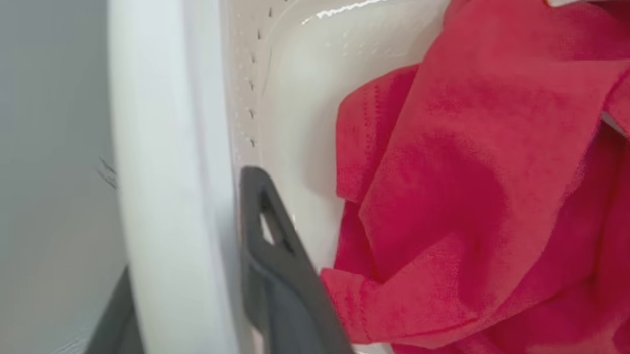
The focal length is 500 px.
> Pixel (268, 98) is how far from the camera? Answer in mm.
198
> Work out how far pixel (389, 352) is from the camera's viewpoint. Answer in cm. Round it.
19
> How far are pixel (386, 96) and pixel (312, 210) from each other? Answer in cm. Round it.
5
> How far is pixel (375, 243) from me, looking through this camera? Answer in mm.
177
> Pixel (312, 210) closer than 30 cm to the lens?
yes
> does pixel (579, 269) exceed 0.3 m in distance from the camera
no
